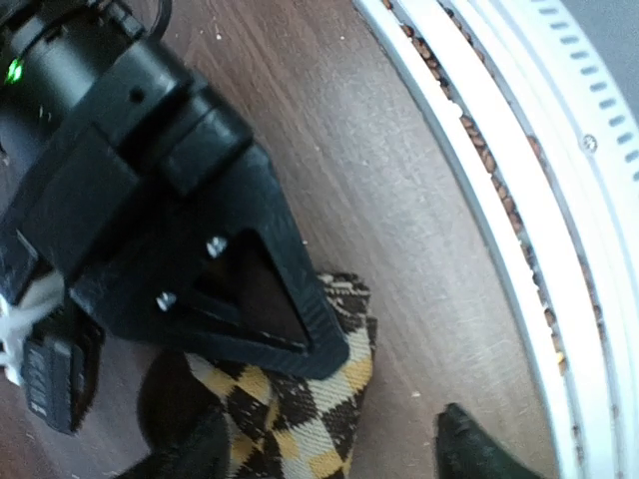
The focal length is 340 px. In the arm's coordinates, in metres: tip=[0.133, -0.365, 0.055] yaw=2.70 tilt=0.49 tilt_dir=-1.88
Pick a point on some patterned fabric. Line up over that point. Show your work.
Patterned fabric: at (300, 419)
Spot straight below the gripper: (335, 404)
Offset right in the image ≈ -0.013 m
Offset up in the image ≈ -0.006 m
Image right, in the arm's axes = (cos(yaw), sin(yaw)) = (cos(2.70), sin(2.70)) = (-0.904, 0.427)
Image up, in the arm's axes = (-sin(yaw), cos(yaw)) = (-0.427, -0.904)
Move = offset right × image right + offset up × image up = -0.013 × (-0.904, 0.427) + (-0.006) × (-0.427, -0.904) = (0.014, 0.000) m
New position = tip + move = (0.133, -0.365) + (0.014, 0.000) = (0.147, -0.365) m
Length of the move = √(0.014² + 0.000²) = 0.014 m
Lined up before moving (within 0.02 m)? 0.014 < 0.02, so yes
